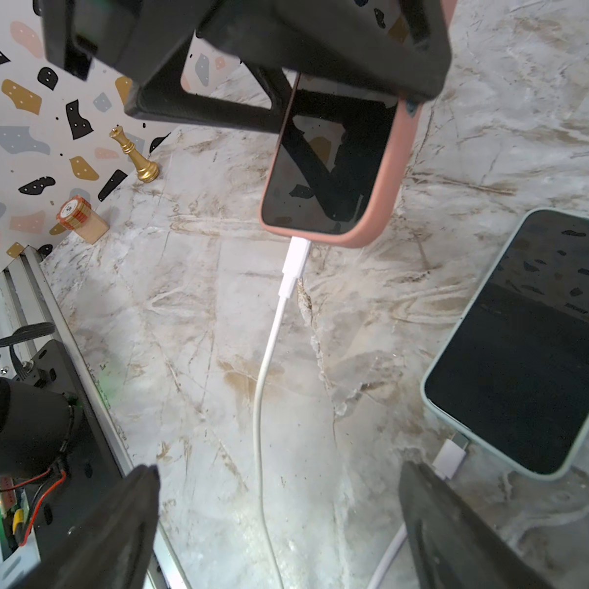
1. Along the tool's pointing axis, how far past the tip is the phone near (523, 369)?
8.2 cm
2. From the jaws, how far left or right is the phone near (523, 369)?
Right: 13.0 cm
